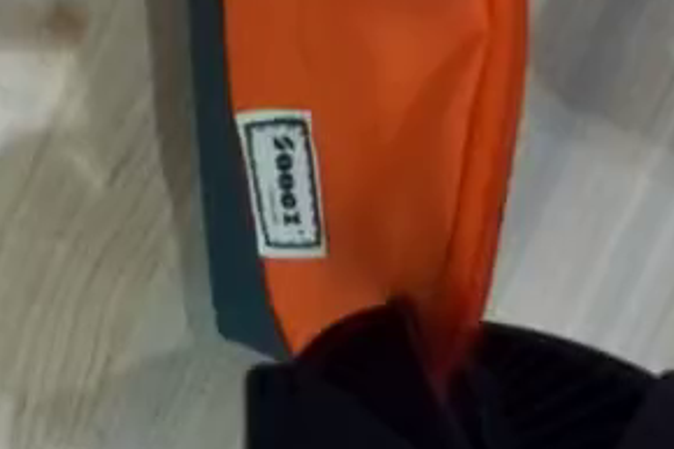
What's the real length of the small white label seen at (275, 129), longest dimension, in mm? 37 mm.
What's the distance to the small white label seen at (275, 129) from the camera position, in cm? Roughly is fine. 21 cm.
